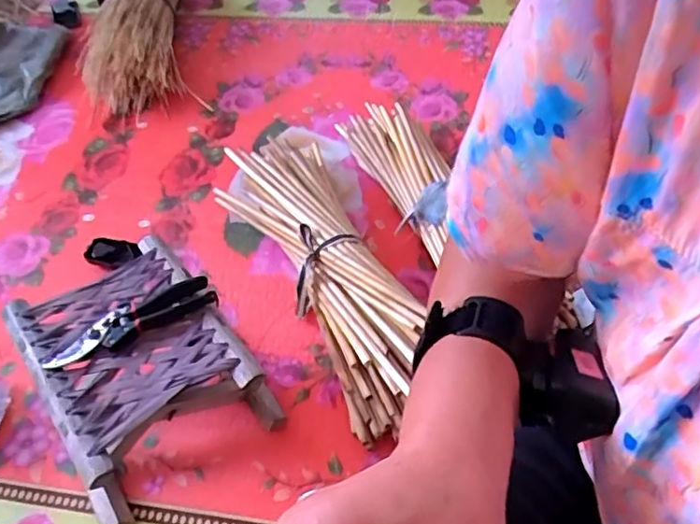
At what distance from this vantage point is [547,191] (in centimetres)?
28.3

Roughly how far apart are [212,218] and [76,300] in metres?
0.362

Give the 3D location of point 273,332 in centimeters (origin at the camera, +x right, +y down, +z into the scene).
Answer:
(-11.7, 10.7, 90.0)

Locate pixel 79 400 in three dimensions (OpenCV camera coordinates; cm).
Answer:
(-30.1, 15.4, 64.7)

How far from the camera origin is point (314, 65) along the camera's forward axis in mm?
1385

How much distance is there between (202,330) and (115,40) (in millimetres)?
819

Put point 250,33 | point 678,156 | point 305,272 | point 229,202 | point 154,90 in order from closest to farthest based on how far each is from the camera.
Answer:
point 678,156
point 305,272
point 229,202
point 154,90
point 250,33

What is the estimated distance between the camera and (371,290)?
2.669 ft

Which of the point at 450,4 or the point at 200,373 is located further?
the point at 450,4

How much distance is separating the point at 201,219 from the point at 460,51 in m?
0.787

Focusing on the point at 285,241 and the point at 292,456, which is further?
the point at 285,241

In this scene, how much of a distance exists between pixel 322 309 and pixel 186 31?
3.238ft

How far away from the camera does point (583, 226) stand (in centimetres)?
28.9

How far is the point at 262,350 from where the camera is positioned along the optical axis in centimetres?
88.0

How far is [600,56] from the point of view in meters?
0.236

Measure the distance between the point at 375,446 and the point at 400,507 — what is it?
581mm

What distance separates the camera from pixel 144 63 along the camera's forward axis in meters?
1.251

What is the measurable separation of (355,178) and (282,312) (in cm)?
34.1

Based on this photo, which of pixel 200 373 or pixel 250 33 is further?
pixel 250 33

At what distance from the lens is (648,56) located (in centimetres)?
22.1

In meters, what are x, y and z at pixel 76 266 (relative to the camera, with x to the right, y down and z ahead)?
(-0.455, 0.008, 0.968)

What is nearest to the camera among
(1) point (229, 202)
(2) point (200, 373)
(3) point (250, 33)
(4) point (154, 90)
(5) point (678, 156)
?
(5) point (678, 156)

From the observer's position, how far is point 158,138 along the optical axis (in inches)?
46.44
